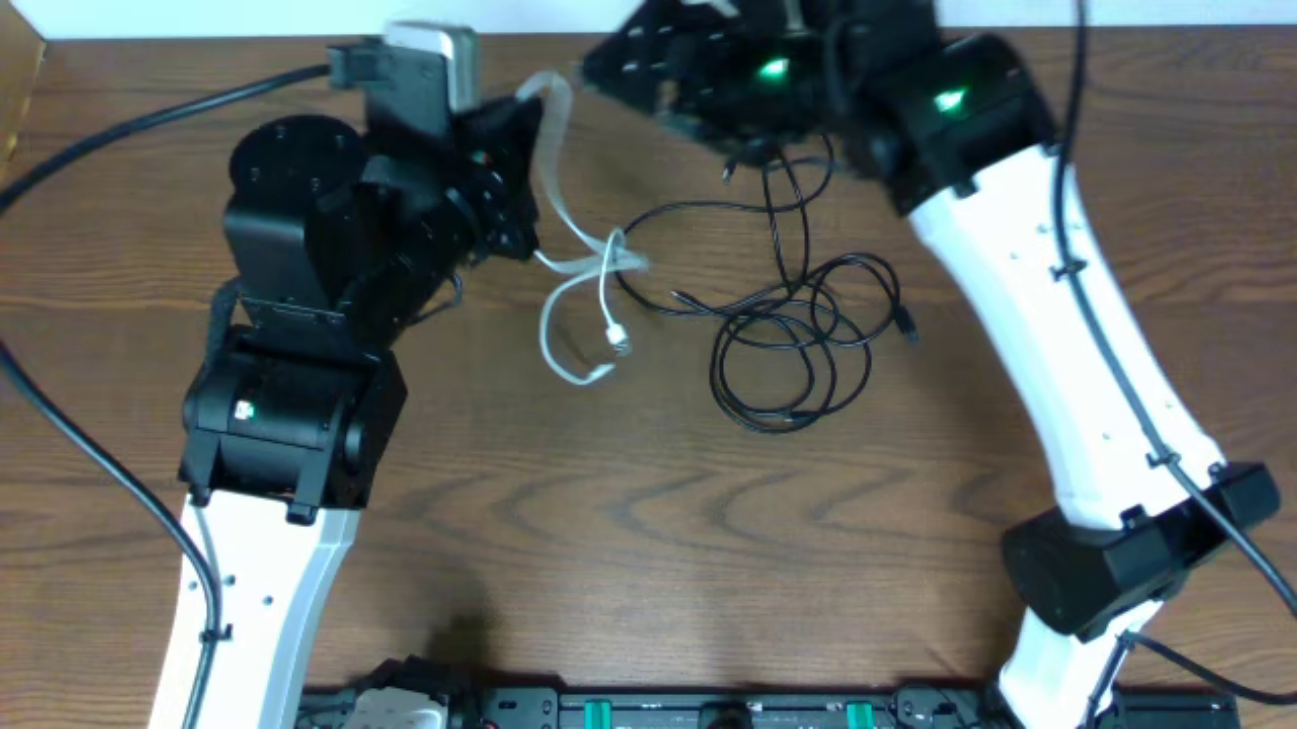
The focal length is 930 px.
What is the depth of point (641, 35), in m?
0.570
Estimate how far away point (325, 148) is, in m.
0.401
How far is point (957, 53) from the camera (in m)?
0.447
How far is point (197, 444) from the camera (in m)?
0.407
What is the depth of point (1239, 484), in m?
0.425
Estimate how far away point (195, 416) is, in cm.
40.9
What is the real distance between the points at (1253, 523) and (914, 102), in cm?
25.2
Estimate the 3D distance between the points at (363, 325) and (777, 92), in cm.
26.6
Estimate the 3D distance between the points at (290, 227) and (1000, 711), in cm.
61.2
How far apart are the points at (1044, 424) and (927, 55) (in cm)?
19.9
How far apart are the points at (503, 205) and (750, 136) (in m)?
0.179
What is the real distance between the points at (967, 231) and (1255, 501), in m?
0.179
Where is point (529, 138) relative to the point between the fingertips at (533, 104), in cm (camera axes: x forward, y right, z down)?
-1.0, -0.1, 2.4
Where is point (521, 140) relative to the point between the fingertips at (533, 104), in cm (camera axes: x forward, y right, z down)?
-1.1, -0.6, 2.5
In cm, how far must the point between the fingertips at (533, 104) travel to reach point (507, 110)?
4.2
